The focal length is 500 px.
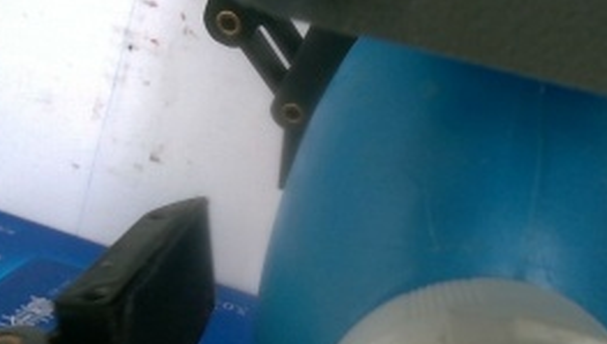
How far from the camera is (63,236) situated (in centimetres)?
37.2

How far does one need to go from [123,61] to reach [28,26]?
0.218 ft

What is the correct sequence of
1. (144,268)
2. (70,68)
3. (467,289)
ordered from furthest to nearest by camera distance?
(70,68), (144,268), (467,289)

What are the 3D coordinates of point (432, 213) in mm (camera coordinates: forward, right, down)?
(66, 17, 6)

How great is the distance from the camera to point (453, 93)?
69mm

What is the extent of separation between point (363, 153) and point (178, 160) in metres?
0.306

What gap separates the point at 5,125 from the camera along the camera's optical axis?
371mm

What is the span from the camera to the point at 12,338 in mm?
74

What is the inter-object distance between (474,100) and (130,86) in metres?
0.324

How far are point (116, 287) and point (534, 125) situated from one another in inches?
2.64

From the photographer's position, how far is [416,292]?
0.209 ft

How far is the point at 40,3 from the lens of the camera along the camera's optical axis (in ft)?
1.154

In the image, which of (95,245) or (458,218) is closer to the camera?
(458,218)

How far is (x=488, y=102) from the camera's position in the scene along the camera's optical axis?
6.8 centimetres

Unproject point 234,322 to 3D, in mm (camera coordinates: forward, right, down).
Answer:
(330, -45, 99)

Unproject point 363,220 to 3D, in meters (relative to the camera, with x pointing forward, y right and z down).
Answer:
(0.070, 0.009, 0.007)

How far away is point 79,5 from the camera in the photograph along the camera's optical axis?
1.145 ft

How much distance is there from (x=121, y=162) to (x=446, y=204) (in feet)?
1.101

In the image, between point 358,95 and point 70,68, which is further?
point 70,68

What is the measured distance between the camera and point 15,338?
0.074m

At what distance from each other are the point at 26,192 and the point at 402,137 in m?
0.376

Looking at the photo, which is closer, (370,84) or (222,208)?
(370,84)

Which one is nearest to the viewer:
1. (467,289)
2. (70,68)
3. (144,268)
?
(467,289)
